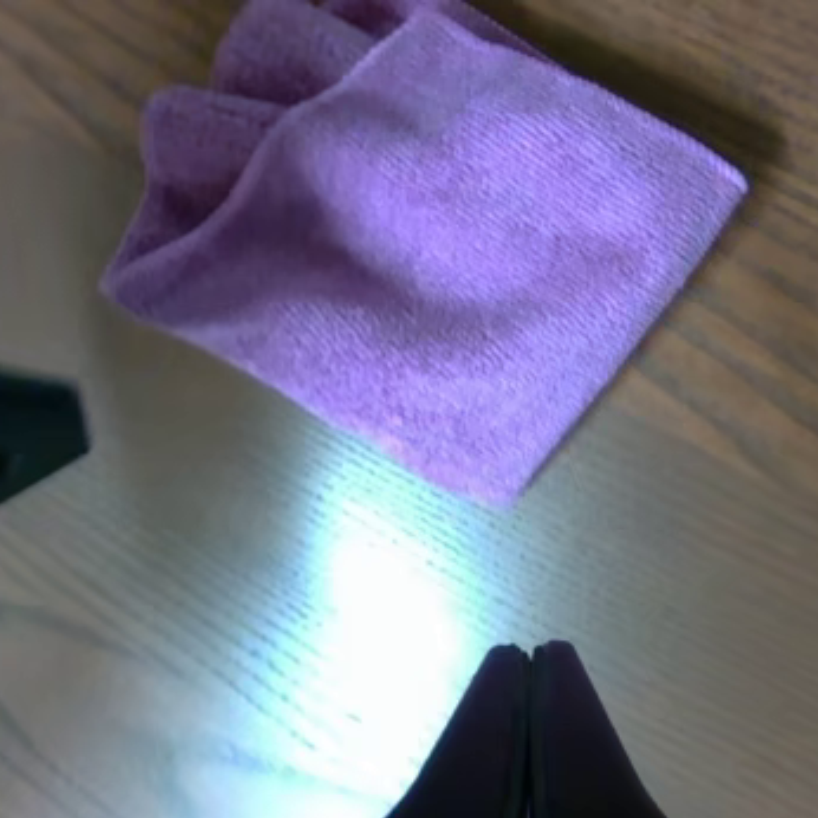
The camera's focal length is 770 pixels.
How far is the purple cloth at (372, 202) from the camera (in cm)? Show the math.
True size: about 15.7 cm
Edges: (178, 87), (627, 354)
Size in pixels = sqrt((627 - 178)^2 + (354 - 87)^2) = 522 px
Distance = focal length * true size / size in pixels = 770 * 15.7 / 522 = 23.2 cm
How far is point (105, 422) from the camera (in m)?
0.300
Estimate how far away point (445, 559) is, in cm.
27.9
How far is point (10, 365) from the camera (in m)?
0.305
